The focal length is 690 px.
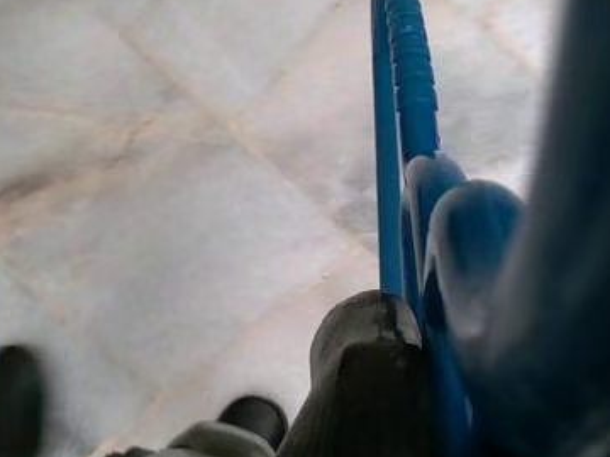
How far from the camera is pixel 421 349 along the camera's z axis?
0.084 metres

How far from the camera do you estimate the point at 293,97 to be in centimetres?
69.2

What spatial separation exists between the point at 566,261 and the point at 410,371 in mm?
24

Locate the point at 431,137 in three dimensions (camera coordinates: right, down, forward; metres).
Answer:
(0.023, -0.016, 0.123)

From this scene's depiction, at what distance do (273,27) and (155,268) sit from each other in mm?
271

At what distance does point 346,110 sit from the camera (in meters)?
0.687

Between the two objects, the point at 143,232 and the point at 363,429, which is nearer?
the point at 363,429

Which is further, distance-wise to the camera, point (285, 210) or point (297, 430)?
point (285, 210)

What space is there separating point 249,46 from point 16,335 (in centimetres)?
36.8

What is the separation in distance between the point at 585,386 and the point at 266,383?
59.1 cm

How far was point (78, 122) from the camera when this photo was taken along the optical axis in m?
0.704

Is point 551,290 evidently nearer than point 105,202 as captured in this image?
Yes

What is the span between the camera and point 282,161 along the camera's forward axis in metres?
0.683

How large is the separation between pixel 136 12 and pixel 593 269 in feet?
2.325

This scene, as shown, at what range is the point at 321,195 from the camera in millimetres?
675

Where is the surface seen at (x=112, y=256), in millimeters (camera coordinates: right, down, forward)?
(-189, 28, 680)

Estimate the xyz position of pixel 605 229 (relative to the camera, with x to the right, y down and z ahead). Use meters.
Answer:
(0.036, 0.000, 0.080)

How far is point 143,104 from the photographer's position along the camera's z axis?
702 millimetres

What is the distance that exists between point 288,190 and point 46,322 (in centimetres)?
26.9

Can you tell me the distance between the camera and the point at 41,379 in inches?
18.57

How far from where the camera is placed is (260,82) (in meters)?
0.697
